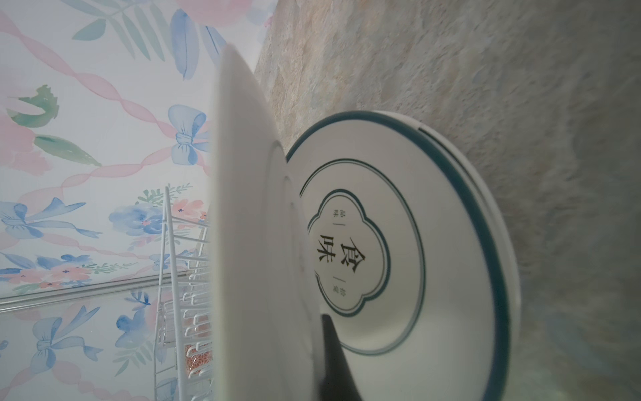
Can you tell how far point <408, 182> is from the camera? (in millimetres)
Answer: Looks like 110 mm.
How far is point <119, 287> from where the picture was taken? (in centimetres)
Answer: I'd estimate 81.9 cm.
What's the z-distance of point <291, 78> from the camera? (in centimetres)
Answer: 25.3 cm, roughly.
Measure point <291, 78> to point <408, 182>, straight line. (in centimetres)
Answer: It comes to 19.8 cm.
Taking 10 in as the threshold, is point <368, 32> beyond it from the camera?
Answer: no
